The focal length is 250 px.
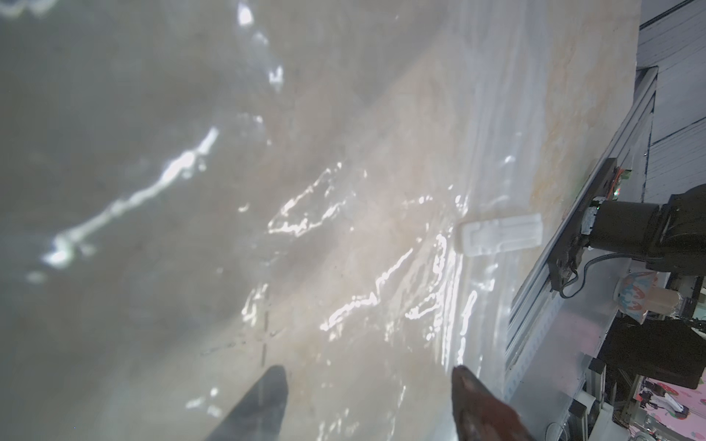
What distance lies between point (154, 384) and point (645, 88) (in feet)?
2.27

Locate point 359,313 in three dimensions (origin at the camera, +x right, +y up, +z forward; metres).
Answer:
(0.001, -0.049, 0.151)

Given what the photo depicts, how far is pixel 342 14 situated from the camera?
108mm

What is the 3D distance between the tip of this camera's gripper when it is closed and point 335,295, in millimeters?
47

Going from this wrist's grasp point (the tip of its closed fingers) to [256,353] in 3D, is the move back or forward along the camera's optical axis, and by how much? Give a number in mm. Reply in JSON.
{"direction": "forward", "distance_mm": 23}

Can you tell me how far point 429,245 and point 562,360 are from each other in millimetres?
475

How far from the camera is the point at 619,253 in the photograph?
0.32m

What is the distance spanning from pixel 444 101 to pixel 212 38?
0.407ft

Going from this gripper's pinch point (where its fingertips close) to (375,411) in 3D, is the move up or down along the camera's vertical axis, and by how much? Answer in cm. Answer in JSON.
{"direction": "down", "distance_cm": 7.4}

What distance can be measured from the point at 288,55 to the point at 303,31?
12 mm

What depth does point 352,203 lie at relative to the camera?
0.429 ft

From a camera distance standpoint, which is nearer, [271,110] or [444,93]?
[271,110]

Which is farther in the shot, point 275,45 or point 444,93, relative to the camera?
point 444,93

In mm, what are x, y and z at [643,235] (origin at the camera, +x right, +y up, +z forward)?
(335, -8, 288)

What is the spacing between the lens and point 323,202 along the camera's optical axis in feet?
0.40

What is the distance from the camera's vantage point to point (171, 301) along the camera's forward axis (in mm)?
94

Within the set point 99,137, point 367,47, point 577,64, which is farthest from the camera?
point 577,64

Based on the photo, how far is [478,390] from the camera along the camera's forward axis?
7.6 centimetres

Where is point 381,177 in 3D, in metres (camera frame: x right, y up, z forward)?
(0.014, 0.026, 0.138)

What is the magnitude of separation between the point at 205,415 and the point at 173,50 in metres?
0.14

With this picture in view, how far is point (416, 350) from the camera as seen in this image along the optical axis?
0.19m

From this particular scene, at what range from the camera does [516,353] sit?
310 mm

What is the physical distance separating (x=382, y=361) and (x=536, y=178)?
0.752ft

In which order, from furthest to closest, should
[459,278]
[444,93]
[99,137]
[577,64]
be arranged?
[577,64]
[459,278]
[444,93]
[99,137]

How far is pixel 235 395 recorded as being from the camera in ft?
0.38

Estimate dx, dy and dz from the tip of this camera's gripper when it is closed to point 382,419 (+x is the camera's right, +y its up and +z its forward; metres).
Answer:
(0.019, -0.085, 0.090)

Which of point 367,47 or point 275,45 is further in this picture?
point 367,47
